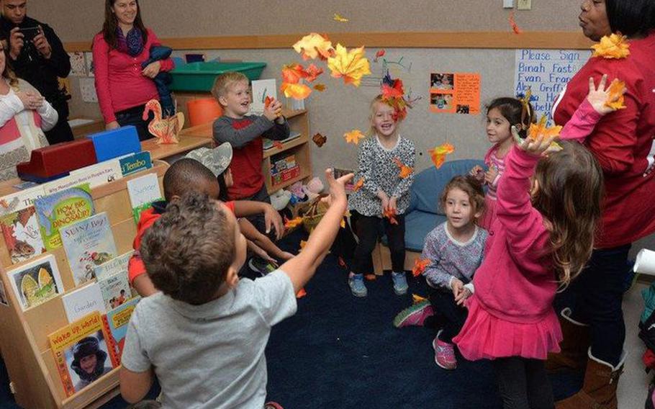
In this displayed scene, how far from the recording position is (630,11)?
2.02 metres

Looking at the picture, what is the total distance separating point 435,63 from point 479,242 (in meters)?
1.52

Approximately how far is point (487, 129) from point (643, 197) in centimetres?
102

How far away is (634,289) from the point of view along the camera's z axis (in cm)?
339

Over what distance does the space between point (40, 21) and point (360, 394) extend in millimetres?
5027

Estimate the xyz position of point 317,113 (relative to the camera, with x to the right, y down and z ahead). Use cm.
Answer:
(-8, -71, 448)

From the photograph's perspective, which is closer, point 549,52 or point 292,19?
point 549,52

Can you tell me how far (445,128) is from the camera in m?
3.94

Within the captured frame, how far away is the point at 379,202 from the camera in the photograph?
348cm

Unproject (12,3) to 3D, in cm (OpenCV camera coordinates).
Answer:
(-191, -122, 347)

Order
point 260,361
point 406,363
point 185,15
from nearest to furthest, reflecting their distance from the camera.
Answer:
point 260,361, point 406,363, point 185,15

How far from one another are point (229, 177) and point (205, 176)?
58cm

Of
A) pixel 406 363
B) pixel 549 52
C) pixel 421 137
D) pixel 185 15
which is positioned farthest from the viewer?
pixel 185 15

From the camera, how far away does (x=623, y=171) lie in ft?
6.86

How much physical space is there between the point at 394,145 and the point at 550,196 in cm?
177

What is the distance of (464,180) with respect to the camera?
9.11 feet

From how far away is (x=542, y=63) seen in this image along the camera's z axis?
136 inches

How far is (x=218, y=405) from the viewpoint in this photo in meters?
1.42

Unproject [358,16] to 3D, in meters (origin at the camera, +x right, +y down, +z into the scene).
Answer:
(0.22, -1.32, 4.03)

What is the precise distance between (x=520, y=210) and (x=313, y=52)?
46.2 inches

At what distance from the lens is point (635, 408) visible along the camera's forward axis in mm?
2479

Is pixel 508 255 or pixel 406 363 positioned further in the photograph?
pixel 406 363

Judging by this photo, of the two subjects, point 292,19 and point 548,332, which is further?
point 292,19
